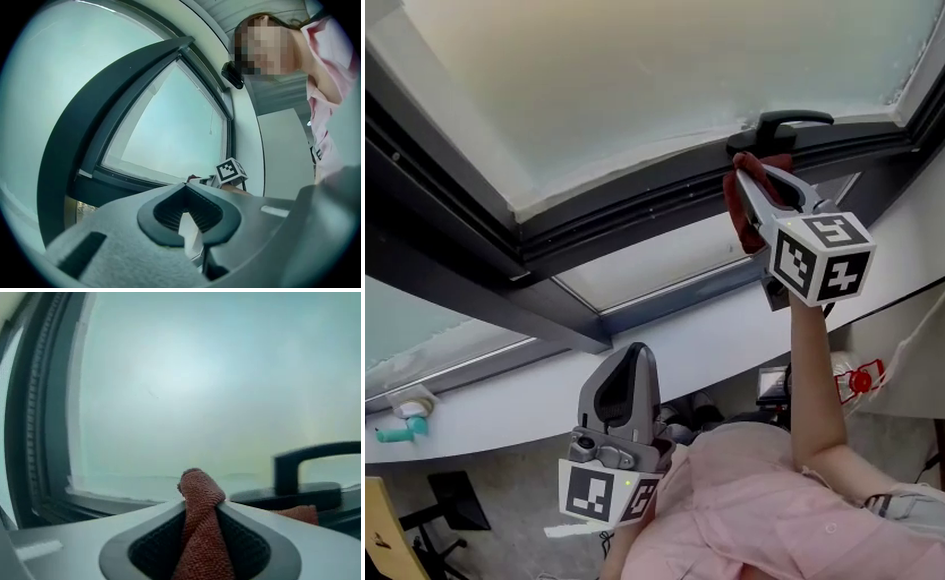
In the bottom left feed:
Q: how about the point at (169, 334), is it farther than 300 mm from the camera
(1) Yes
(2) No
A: (2)
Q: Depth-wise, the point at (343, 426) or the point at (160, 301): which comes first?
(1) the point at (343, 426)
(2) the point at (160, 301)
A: (1)
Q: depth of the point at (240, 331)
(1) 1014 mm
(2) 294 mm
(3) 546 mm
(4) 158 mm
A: (4)
